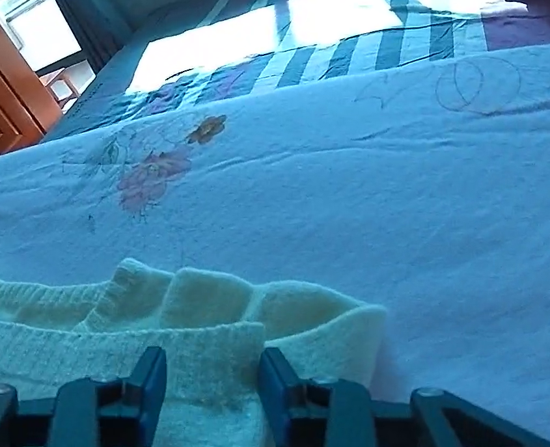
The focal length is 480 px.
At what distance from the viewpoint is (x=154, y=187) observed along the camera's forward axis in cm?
30.5

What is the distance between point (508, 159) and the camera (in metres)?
0.199

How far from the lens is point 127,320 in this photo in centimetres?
19.6

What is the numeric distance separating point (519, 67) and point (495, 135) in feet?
0.206

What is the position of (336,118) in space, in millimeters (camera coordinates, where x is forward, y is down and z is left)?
(274, -61, -36)

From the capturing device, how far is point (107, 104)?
1283 mm

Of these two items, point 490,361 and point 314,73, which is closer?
point 490,361

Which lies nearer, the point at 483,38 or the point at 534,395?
the point at 534,395

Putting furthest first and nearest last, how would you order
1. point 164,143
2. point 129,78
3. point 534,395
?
point 129,78
point 164,143
point 534,395

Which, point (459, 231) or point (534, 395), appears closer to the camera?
point (534, 395)

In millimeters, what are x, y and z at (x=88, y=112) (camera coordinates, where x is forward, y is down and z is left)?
(1305, -330, 534)

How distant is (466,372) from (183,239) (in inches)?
6.41

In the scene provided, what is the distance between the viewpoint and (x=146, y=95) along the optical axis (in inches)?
47.38

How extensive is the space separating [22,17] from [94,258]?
4346 mm

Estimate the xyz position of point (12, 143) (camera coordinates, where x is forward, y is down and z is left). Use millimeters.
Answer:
(2471, -481, 1500)

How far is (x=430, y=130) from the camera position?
0.768 feet

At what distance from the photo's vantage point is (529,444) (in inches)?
2.59

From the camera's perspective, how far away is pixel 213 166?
0.292 metres

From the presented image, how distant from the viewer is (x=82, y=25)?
1.846m

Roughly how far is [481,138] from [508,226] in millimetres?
57

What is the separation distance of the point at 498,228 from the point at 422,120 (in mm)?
85

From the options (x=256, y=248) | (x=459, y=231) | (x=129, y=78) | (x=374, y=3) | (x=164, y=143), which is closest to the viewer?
(x=459, y=231)

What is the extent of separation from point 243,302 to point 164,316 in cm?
3.3
